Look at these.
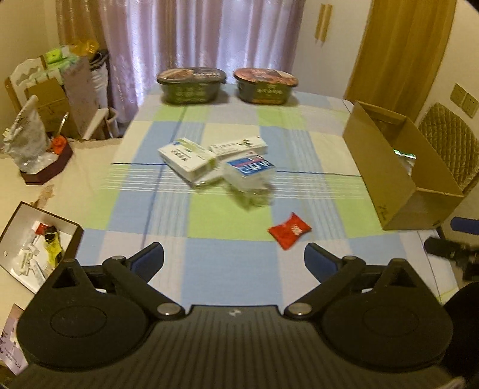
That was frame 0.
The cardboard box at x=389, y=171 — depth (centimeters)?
Around 37.9 centimetres
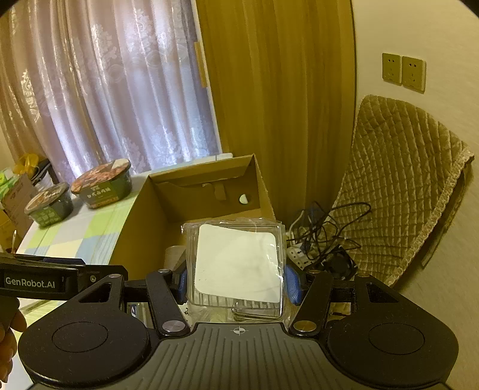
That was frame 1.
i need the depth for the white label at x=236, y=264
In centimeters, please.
Around 12.3 centimetres
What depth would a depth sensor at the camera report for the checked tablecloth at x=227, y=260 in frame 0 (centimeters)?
Around 33.3 centimetres
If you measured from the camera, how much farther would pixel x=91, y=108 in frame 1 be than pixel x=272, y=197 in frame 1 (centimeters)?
Around 30.9 centimetres
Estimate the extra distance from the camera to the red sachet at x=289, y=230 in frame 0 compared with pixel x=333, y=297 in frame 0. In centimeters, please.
Around 29.6 centimetres
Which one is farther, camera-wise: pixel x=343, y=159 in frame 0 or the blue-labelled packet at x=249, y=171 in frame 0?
Pixel x=343, y=159 in frame 0
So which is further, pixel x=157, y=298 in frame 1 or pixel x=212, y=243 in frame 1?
Pixel x=212, y=243 in frame 1
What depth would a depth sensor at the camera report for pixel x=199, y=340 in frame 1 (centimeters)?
Around 5.2 centimetres
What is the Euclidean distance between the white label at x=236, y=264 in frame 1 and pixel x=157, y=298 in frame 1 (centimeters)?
Around 5.8 centimetres
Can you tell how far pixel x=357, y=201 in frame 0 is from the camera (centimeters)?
Around 44.4 centimetres
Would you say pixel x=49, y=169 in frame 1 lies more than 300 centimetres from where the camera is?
Nope
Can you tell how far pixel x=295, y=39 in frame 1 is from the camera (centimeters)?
Around 51.7 centimetres
